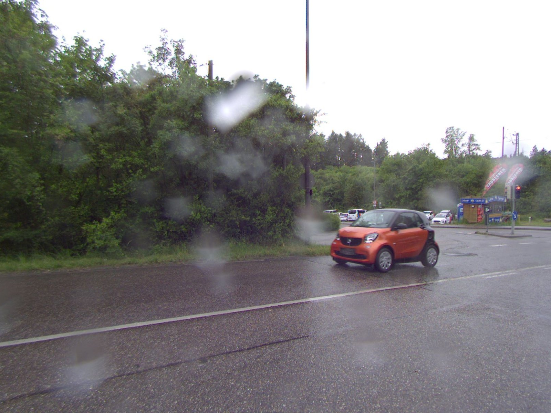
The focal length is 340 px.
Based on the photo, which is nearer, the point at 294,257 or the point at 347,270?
the point at 347,270

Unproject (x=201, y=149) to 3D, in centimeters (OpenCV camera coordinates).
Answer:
(-214, -158, 983)

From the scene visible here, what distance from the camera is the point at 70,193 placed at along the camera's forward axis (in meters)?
8.43

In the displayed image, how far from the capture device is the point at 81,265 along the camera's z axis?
7733 millimetres

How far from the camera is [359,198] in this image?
73259 mm

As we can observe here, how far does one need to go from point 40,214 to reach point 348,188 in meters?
67.8

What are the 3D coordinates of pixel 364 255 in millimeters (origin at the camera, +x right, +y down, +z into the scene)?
(2454, 1301, 9339)

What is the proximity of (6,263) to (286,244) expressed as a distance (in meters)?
7.29

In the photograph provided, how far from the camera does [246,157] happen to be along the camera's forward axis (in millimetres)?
11919

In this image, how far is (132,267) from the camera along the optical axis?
8005 millimetres

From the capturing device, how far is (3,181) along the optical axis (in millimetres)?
8183

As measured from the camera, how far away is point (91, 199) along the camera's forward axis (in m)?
9.71

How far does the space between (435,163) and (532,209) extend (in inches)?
649

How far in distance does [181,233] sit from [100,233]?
9.07 ft

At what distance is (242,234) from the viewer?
11.4 meters

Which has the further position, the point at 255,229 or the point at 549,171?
the point at 549,171

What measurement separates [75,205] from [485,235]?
20.2 m

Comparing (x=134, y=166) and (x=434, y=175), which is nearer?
(x=134, y=166)

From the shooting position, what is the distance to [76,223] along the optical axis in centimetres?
959

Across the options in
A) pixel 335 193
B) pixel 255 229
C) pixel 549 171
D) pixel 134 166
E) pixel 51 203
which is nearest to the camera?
pixel 51 203

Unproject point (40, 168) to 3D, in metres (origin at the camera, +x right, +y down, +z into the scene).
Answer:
(-5.91, -0.90, 8.55)

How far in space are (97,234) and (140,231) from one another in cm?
136

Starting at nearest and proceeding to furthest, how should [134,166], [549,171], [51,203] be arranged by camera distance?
[51,203] < [134,166] < [549,171]
